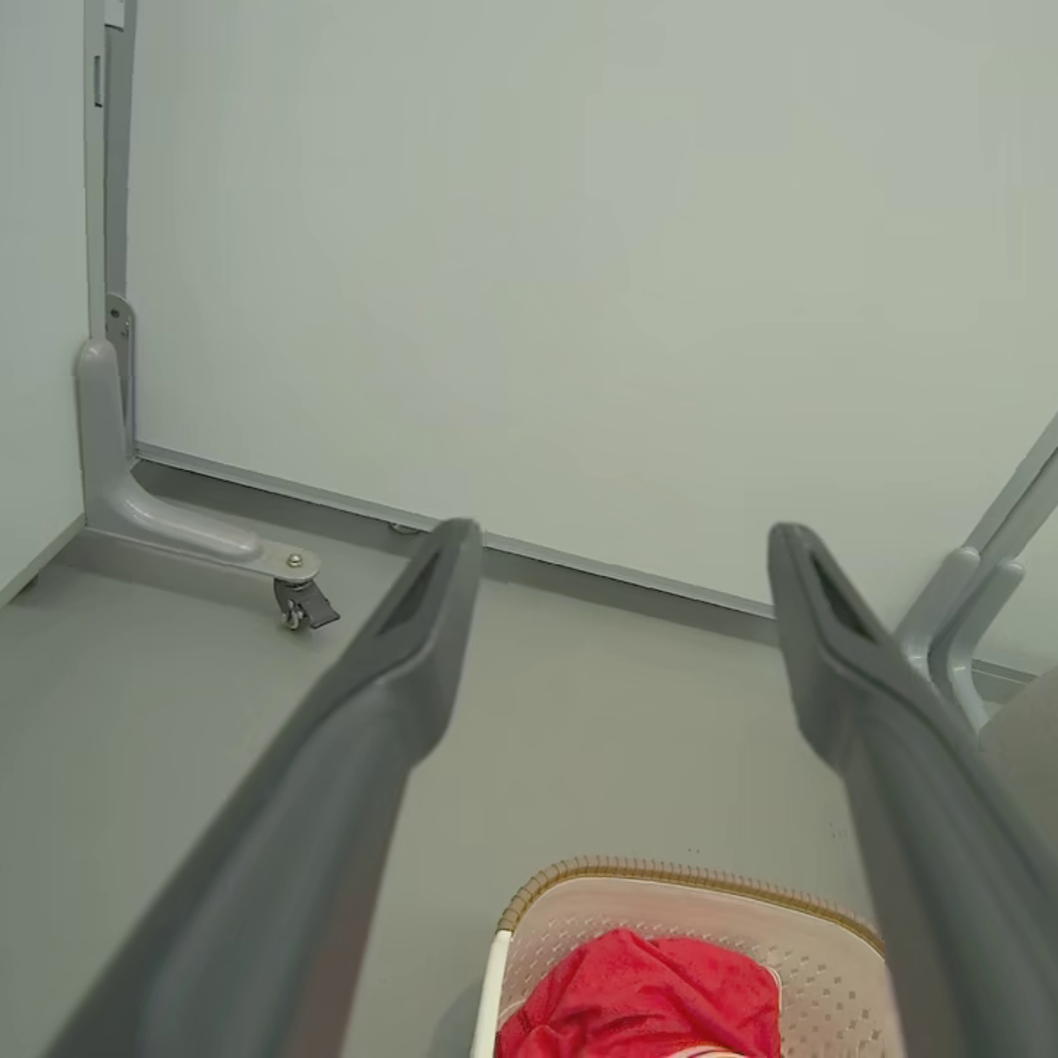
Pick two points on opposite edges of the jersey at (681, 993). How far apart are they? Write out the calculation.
Real size ≈ 17.1 cm
Edge pixels: (532, 993), (779, 993)
Size in pixels = 779 - 532 = 247 px
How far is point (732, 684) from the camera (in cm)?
88.5
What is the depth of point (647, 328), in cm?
71.4
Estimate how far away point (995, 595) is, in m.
0.897
